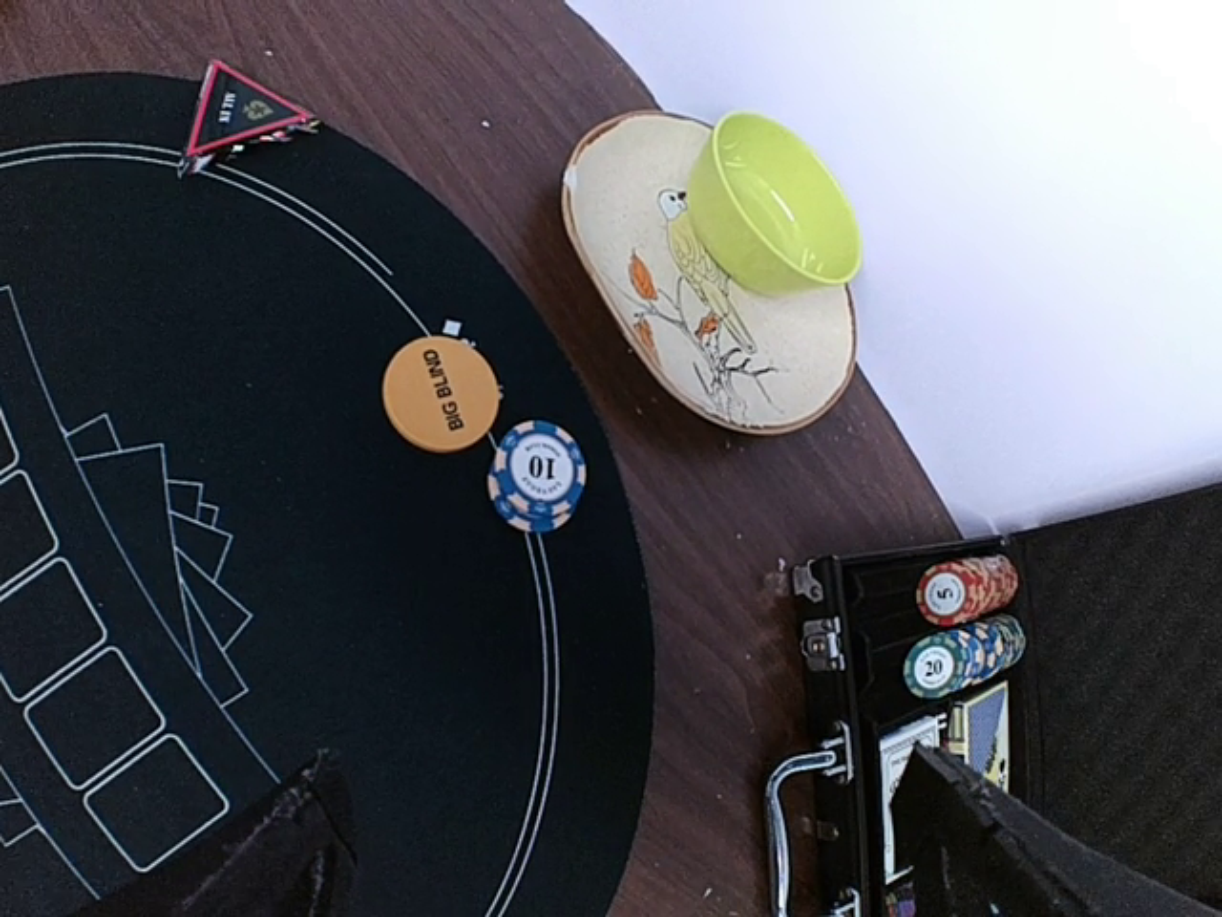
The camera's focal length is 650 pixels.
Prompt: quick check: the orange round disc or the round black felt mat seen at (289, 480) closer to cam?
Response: The round black felt mat

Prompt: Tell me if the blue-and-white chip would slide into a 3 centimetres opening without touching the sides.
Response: No

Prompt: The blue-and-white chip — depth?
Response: About 26.3 centimetres

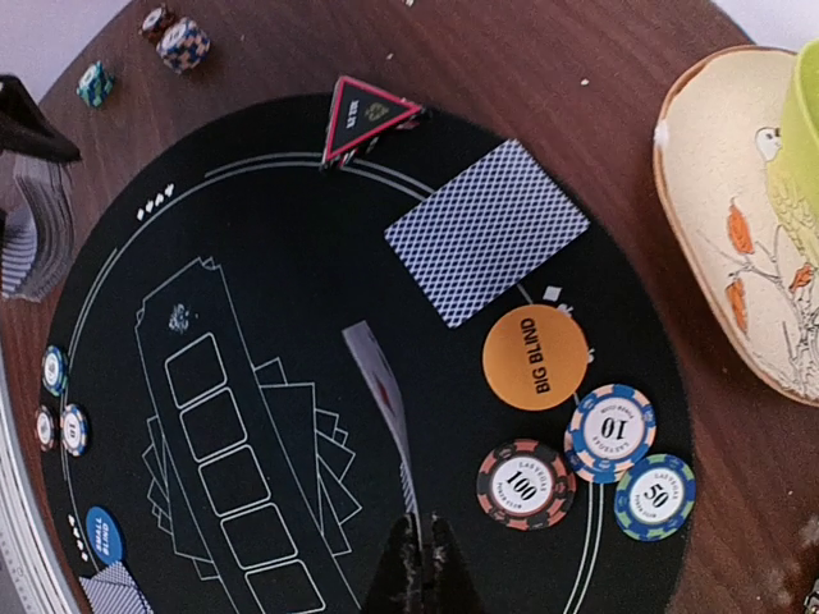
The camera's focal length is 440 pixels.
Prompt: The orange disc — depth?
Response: About 19.1 centimetres

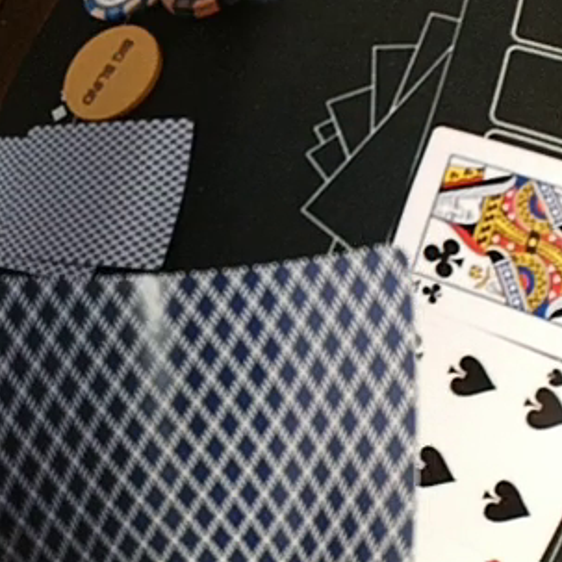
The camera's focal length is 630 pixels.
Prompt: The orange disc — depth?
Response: About 25.8 centimetres

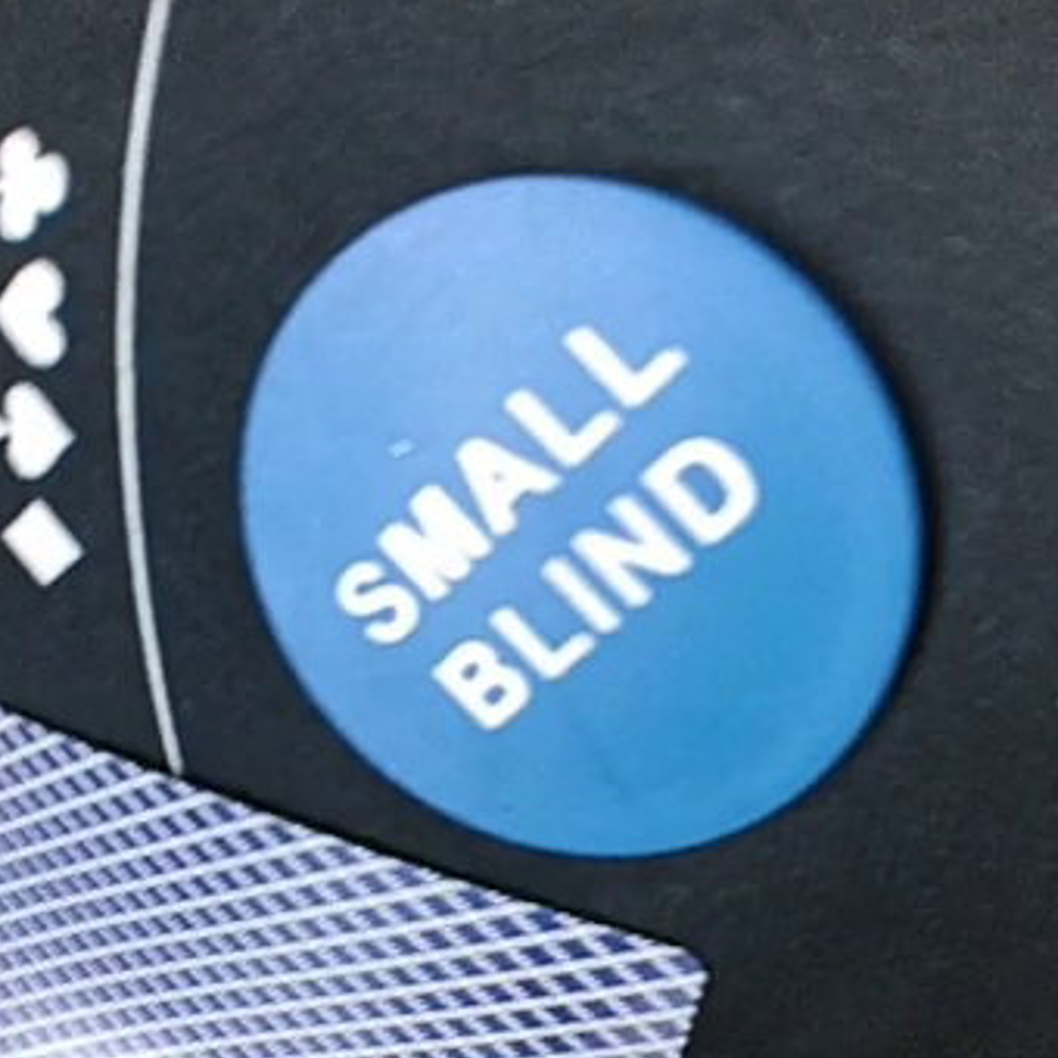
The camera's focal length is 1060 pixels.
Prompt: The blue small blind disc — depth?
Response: About 6.8 centimetres

